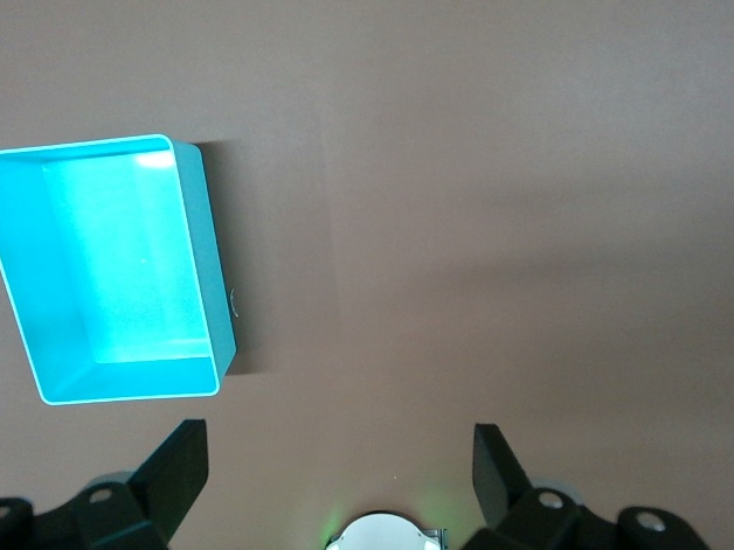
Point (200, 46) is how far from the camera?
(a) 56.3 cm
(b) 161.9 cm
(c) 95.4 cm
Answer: (a)
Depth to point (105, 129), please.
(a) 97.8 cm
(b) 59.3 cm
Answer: (b)
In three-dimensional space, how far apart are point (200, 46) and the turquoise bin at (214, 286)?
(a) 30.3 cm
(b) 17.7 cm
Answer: (a)
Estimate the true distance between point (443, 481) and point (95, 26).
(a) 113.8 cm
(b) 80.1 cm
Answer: (b)
